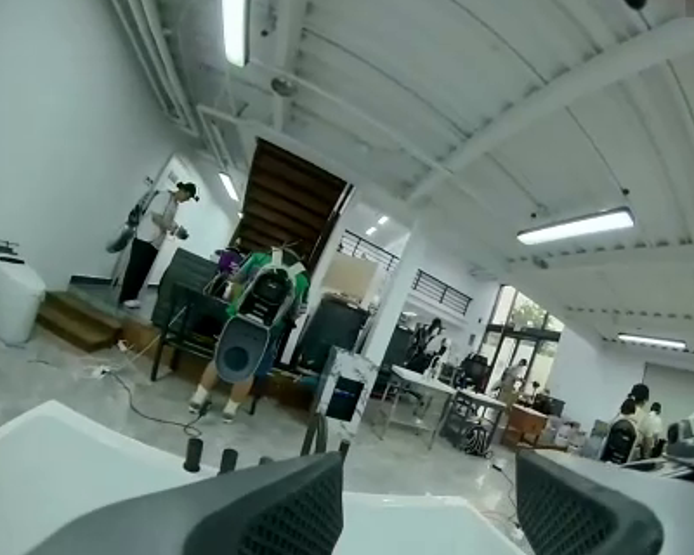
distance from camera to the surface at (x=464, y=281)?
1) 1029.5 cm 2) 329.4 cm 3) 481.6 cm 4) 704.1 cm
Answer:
3) 481.6 cm
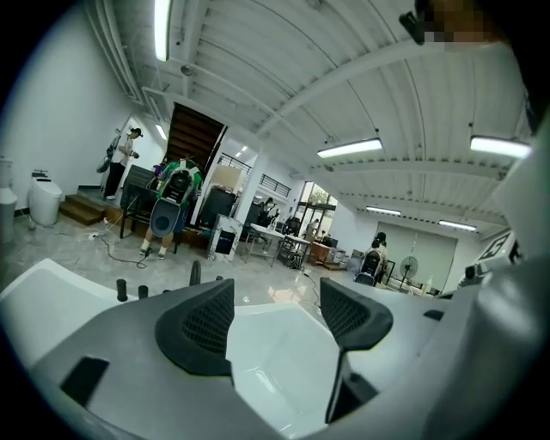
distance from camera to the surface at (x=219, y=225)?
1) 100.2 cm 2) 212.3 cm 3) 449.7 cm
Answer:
2) 212.3 cm
